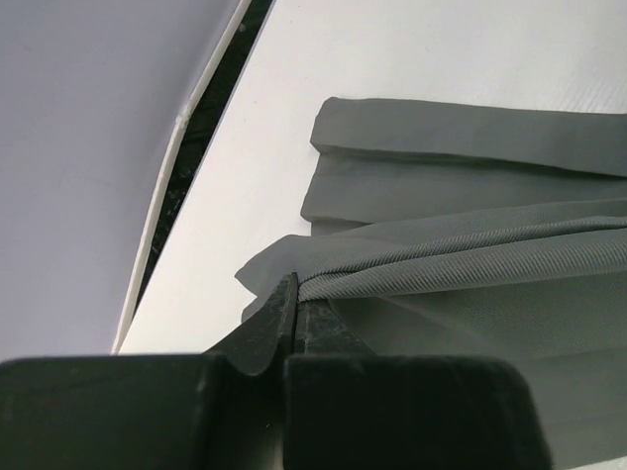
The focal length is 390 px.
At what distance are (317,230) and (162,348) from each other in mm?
254

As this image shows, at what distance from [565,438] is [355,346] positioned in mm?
289

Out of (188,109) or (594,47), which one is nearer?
(594,47)

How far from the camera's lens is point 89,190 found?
434 millimetres

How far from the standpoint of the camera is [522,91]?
31.5cm

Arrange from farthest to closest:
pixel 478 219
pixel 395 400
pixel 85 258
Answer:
pixel 85 258 > pixel 478 219 > pixel 395 400

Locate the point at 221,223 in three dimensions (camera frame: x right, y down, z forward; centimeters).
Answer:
(-10.7, -1.4, 45.3)

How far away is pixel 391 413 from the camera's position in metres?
0.030

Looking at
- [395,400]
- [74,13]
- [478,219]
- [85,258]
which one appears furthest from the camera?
[85,258]

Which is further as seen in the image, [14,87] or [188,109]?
[188,109]

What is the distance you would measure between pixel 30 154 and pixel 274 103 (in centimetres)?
24.6

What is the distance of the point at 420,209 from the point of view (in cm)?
34.3

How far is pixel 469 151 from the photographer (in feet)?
1.081

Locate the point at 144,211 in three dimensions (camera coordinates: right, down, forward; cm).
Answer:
(-22.2, -3.1, 50.8)

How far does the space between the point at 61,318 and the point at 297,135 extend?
353mm

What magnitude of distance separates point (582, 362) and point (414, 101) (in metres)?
0.252

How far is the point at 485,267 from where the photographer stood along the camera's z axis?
0.137 meters

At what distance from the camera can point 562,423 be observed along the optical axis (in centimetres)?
27.4

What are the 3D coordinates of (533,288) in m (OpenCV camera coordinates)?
(0.144, 0.035, 0.250)

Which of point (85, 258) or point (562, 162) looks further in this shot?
point (85, 258)

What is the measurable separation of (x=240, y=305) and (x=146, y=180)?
0.210 meters

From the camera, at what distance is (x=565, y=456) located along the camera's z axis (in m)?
0.274

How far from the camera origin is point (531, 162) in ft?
1.003
